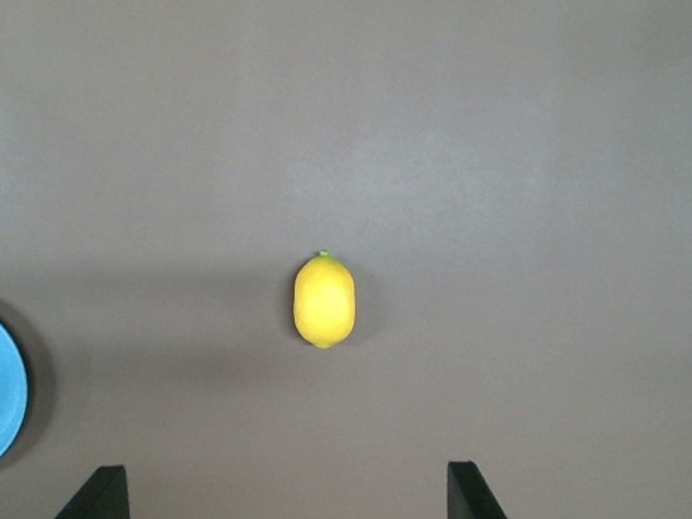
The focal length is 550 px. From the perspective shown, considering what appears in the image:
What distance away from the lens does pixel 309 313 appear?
1.637 ft

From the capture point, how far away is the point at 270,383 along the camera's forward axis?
0.556 metres

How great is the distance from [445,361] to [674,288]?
25.1 centimetres

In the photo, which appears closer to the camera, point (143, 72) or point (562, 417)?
point (143, 72)

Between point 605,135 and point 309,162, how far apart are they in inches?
11.86

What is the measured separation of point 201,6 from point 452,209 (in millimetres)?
318

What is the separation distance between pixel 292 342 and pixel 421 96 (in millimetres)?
280

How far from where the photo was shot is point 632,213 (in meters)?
0.568

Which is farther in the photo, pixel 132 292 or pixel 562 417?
pixel 562 417

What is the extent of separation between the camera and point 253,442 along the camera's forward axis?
1.831 feet

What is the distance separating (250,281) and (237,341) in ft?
0.208

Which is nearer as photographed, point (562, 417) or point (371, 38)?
point (371, 38)

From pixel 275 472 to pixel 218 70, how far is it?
0.413 meters

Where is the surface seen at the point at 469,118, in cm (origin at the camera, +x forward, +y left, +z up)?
(55.1, -12.3, 14.1)

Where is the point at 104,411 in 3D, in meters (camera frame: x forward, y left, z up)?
(0.546, 0.250, -0.157)

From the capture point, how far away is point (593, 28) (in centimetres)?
55.3

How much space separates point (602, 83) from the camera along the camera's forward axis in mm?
557

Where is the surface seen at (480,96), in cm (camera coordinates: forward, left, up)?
(55.0, -13.4, 16.3)

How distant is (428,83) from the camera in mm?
546

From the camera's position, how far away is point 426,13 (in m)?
0.542

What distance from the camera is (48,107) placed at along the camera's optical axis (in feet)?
1.717
